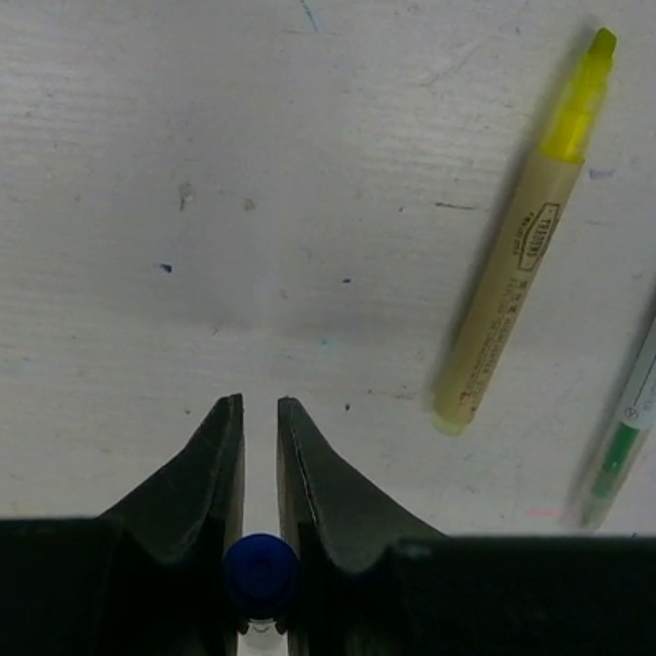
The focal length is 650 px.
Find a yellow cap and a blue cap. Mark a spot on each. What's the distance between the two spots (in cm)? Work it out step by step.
Yellow cap: at (566, 142), depth: about 13.3 cm
Blue cap: at (262, 568), depth: about 8.5 cm
Difference in the image plane: about 9.2 cm
Depth difference = 13.3 - 8.5 = 4.8 cm
Distance = sqrt(difference in the image plane^2 + depth difference^2) = sqrt(9.2^2 + 4.8^2) = 10.4 cm
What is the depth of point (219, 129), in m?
0.142
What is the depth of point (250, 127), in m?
0.142
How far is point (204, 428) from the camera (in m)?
0.118
